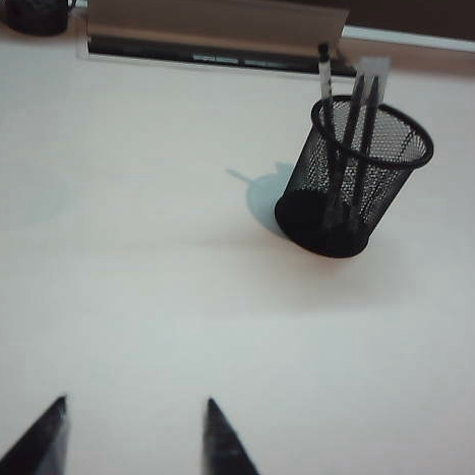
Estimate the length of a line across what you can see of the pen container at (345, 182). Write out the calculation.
Actual size ≈ 12.7 cm
Edge pixels: (325, 255), (382, 105)
Apparent size = √((382 - 325)² + (255 - 105)²) = 160 px
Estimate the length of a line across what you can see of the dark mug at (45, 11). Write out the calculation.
Actual size ≈ 7.3 cm
Edge pixels: (6, 11), (68, 11)
Apparent size = 68 - 6 = 62 px
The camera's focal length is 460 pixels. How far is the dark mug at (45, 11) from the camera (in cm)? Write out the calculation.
Distance = focal length × actual size / apparent size = 460 × 7.3 / 62 = 54.2 cm
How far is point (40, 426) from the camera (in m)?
0.085
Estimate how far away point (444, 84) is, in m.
0.676
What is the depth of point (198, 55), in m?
0.607
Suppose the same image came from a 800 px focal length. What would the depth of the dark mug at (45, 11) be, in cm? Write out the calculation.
Distance = focal length × actual size / apparent size = 800 × 7.3 / 62 = 94.2 cm
